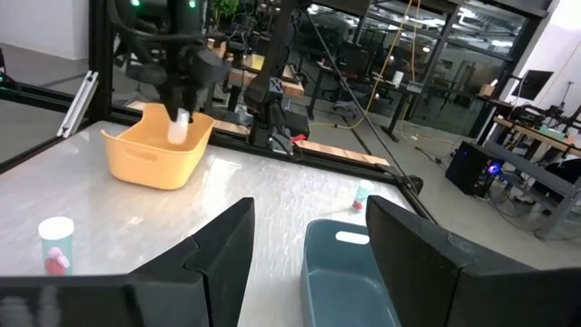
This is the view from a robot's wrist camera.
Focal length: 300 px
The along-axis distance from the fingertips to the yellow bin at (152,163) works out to 32 cm.
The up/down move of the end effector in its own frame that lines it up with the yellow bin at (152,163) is 10 cm down.
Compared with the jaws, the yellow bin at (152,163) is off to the left.
